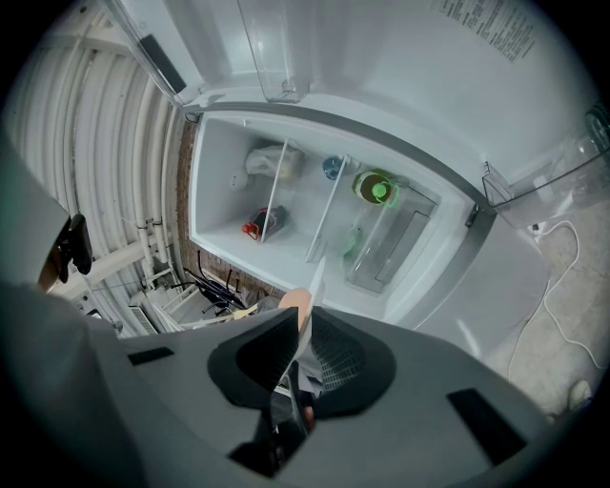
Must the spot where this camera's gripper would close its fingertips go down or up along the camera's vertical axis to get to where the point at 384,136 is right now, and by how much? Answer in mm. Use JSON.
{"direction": "up", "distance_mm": 212}

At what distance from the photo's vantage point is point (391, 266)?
0.433 metres

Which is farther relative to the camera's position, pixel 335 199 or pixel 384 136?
pixel 335 199

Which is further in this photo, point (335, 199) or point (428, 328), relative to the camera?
point (335, 199)

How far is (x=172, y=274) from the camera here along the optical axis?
1433 mm

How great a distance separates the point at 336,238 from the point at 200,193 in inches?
26.05

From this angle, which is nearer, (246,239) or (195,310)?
(246,239)

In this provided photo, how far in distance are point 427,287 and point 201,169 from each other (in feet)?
2.509

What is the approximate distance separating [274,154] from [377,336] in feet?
2.079

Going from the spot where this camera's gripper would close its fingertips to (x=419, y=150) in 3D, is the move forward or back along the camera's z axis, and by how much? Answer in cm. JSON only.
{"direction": "forward", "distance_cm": 5.8}

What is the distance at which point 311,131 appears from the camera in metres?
0.284

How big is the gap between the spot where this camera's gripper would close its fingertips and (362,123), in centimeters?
25.1

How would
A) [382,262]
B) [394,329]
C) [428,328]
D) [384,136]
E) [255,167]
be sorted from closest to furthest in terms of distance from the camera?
1. [394,329]
2. [384,136]
3. [428,328]
4. [382,262]
5. [255,167]

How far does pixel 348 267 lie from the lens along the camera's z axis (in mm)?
617

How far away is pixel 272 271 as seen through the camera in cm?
45.9

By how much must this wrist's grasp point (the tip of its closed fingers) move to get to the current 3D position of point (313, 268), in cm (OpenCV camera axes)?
(3.7, 5.5, 43.7)

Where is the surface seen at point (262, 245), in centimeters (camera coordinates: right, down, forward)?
(-17.2, 2.2, 56.8)

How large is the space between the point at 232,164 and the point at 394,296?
0.752 meters

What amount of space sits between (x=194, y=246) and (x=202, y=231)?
1.177m

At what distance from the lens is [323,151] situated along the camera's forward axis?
463mm

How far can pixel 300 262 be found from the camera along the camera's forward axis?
55.0 centimetres

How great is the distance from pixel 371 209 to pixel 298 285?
0.484m

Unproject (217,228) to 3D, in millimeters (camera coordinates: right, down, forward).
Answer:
(-375, -50, 563)

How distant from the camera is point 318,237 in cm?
79.3

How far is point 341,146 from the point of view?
1.063ft

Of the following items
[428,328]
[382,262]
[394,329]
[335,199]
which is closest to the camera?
[394,329]

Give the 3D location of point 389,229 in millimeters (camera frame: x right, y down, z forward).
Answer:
(252, -32, 396)
